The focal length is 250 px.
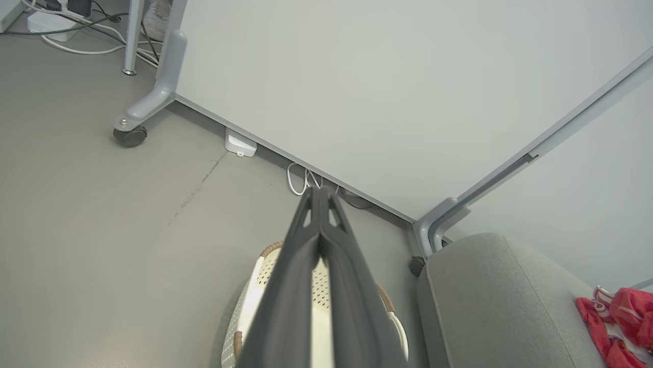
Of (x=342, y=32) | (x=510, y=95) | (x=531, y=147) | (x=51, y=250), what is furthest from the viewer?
(x=531, y=147)

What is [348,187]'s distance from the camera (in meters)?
0.85

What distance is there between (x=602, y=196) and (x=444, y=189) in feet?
1.82

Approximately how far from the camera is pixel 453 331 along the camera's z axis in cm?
54.4

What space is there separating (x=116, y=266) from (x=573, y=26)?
104.7 cm

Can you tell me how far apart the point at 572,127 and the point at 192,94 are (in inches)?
41.70

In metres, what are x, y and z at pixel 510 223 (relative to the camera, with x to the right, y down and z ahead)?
(0.698, 0.174, 0.916)

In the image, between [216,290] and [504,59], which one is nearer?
[216,290]

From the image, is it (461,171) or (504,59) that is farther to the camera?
(461,171)

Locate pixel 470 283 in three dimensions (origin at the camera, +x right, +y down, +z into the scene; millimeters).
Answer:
(339, 250, 572)

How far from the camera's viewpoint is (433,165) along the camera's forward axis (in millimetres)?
778

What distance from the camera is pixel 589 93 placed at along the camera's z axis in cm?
60.7

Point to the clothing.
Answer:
(620, 324)

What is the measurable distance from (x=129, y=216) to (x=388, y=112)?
64.4cm

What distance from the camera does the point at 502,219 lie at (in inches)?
35.68

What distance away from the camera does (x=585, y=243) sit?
956mm

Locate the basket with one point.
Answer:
(265,278)

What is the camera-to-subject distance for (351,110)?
26.74 inches

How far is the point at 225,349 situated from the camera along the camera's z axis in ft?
1.25
